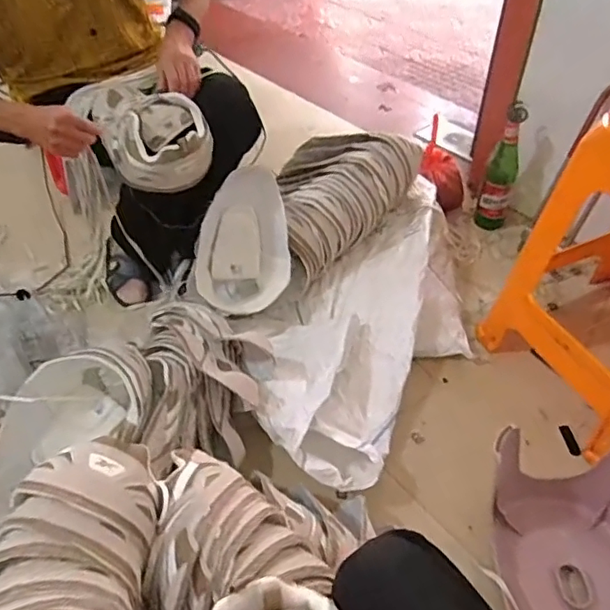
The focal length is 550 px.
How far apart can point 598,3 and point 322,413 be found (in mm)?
947

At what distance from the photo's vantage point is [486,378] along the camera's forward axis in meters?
1.06

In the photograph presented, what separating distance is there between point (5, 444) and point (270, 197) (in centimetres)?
58.2

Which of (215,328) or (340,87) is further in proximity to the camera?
(340,87)

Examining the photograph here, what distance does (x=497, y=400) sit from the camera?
1036 mm

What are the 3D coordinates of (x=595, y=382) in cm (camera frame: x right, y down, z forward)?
(46.0, 12.3, 87.8)

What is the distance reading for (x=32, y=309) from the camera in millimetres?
1155

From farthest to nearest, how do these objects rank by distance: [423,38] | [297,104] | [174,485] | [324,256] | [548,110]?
[423,38] > [297,104] > [548,110] > [324,256] > [174,485]

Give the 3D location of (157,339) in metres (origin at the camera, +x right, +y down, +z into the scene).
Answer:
(-0.251, 0.059, 0.941)

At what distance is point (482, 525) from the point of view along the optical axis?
0.87m

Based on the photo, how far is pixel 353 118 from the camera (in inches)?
76.29

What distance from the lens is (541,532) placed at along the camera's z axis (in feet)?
2.74

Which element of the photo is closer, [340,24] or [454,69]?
[454,69]

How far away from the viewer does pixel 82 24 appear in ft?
3.49

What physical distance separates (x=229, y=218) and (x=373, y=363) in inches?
14.81

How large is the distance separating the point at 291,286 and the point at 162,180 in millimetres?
332

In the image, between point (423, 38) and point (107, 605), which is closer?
point (107, 605)

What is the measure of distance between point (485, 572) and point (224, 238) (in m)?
0.70

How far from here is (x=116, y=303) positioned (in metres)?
1.21

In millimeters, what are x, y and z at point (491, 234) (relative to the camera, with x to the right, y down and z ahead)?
(446, -168, 1326)

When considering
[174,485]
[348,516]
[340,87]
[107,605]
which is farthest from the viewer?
[340,87]

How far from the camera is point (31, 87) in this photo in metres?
1.11

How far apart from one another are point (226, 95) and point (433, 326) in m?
0.58
